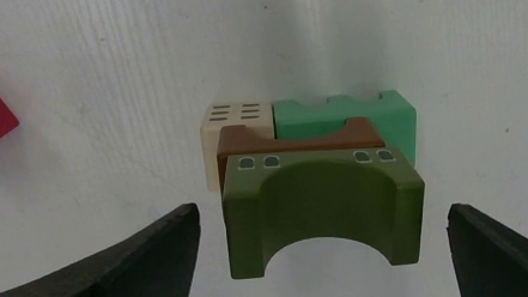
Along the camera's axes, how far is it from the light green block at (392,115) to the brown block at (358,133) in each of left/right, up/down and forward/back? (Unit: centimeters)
1.5 cm left / 0.8 cm down / 2.2 cm back
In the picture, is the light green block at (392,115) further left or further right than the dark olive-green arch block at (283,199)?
right
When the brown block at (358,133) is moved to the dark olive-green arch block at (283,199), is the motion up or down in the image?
down
